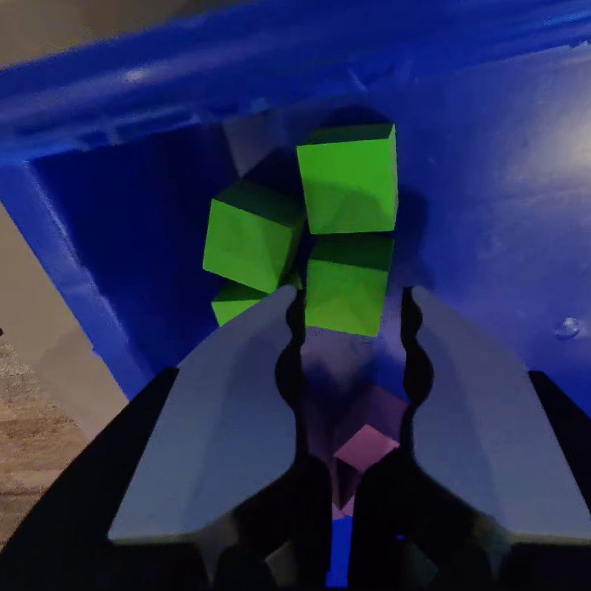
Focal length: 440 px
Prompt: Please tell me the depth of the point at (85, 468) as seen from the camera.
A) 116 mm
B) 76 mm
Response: B) 76 mm

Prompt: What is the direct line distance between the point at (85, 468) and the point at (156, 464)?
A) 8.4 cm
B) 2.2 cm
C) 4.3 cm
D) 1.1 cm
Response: D) 1.1 cm

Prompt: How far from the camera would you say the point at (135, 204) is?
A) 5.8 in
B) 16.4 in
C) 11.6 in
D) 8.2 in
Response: A) 5.8 in

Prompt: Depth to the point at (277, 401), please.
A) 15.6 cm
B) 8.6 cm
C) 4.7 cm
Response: B) 8.6 cm

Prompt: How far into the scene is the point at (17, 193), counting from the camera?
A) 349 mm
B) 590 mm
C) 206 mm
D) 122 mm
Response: D) 122 mm

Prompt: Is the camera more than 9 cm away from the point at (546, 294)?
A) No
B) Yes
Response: B) Yes

